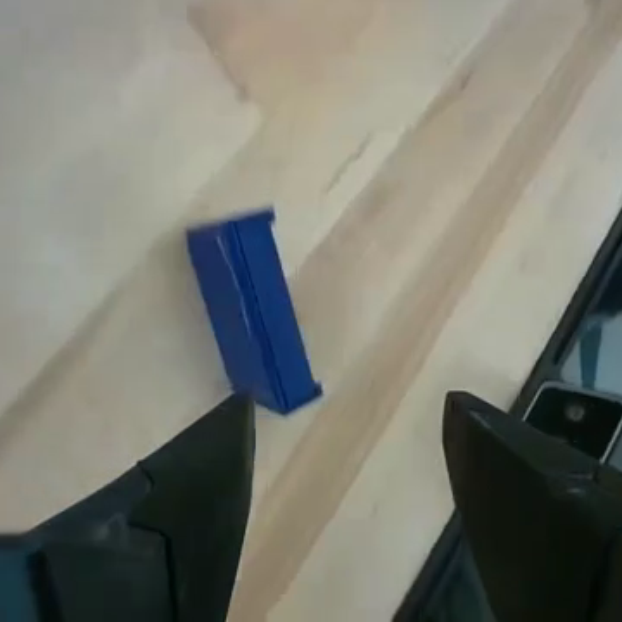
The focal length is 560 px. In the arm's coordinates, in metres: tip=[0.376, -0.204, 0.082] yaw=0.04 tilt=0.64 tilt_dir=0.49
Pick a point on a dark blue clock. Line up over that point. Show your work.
Dark blue clock: pixel (251, 311)
Where the gripper would land: (178, 355)
Offset right in the picture: about 0.011 m
Offset up in the picture: about 0.016 m
Picture right, in the arm's axes = (cos(yaw), sin(yaw)) = (cos(0.04), sin(0.04)) = (0.999, 0.040)
Picture up, in the arm's axes = (-sin(yaw), cos(yaw)) = (-0.040, 0.999)
Move = offset right * picture right + offset up * picture up = 0.011 * (0.999, 0.040) + 0.016 * (-0.040, 0.999) = (0.010, 0.016) m
Target = tip + move = (0.376, -0.204) + (0.010, 0.016) = (0.386, -0.188) m
Distance to move = sqrt(0.010^2 + 0.016^2) = 0.019 m
Already lined up (within 0.02 m)? 0.019 < 0.02, so yes
